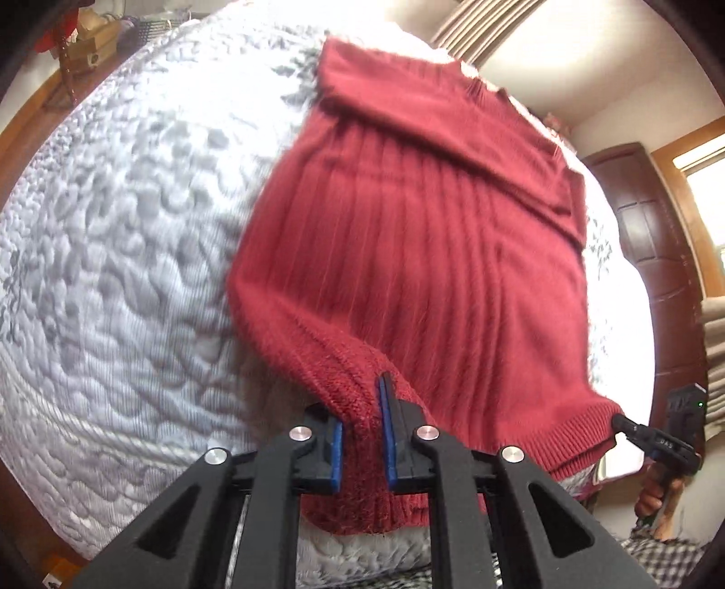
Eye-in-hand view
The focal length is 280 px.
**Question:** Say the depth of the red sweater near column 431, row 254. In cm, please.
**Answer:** It's about 24.3 cm away.

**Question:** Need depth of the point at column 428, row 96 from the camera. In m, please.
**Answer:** I'd estimate 0.314 m.

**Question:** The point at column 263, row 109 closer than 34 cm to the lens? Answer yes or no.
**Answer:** Yes.

